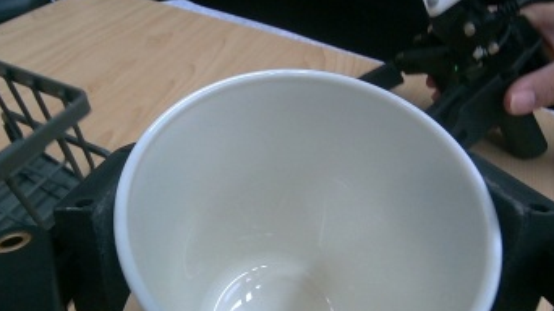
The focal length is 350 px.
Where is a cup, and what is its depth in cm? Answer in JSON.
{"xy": [303, 217], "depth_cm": 11.3}
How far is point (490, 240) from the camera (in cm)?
6.8
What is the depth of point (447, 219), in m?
0.078
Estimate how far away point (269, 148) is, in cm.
9.6
